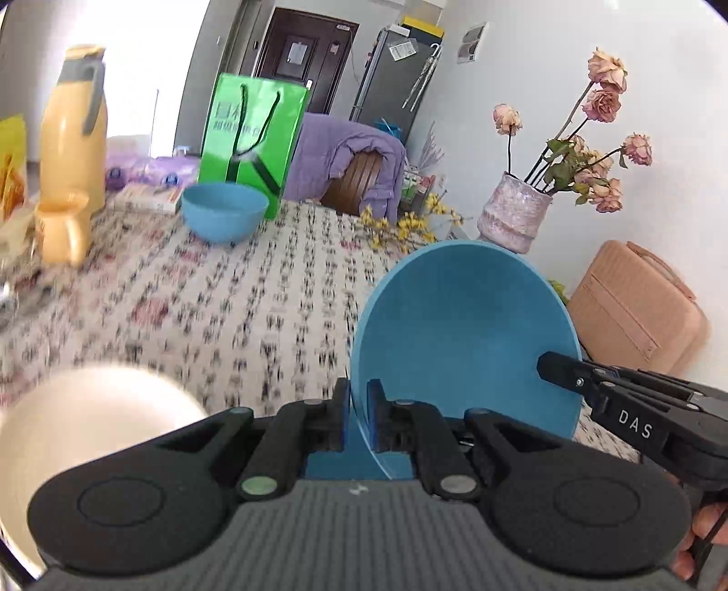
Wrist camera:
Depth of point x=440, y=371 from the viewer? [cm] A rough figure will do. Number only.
21
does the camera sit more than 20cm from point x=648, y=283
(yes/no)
yes
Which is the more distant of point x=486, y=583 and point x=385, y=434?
point x=385, y=434
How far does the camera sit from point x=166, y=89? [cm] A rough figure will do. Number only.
197
